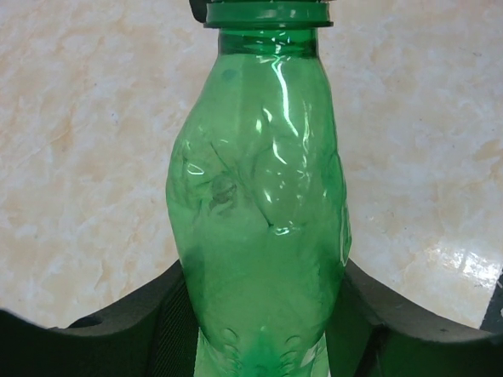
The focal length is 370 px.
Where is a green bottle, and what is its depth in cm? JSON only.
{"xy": [257, 186], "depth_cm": 9.1}
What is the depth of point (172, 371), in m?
0.085
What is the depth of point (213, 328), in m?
0.108
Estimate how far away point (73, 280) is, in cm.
35.0
